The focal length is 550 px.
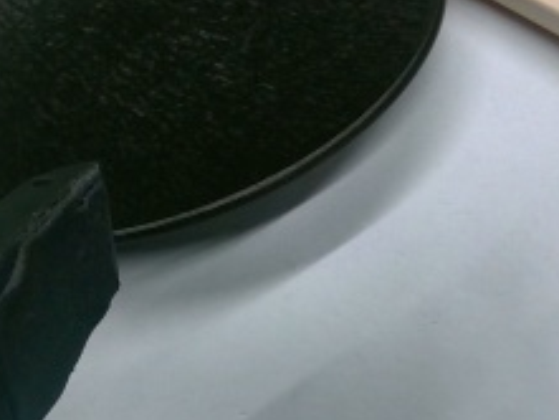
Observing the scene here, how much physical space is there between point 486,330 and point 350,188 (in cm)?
5.3

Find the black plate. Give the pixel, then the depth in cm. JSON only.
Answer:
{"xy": [137, 51], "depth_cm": 19.4}

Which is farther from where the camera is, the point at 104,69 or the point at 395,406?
the point at 104,69

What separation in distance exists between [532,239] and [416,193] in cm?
3.2

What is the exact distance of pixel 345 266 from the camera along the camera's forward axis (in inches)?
5.51

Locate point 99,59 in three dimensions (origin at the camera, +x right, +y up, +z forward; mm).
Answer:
(-62, 53, 194)

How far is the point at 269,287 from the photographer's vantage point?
0.140m

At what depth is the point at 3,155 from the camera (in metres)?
0.168

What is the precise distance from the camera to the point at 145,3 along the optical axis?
0.210 m

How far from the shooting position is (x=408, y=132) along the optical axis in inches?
6.43

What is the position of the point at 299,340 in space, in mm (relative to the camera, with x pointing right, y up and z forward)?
(5, -31, 130)

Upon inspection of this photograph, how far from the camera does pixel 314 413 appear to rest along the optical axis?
0.119 metres

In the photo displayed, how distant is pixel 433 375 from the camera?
4.72 inches

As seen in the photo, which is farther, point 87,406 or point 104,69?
point 104,69

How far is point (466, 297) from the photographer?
0.426 ft

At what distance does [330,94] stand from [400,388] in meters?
0.084

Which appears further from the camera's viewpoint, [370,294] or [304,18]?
[304,18]

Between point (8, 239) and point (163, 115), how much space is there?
4.07 inches
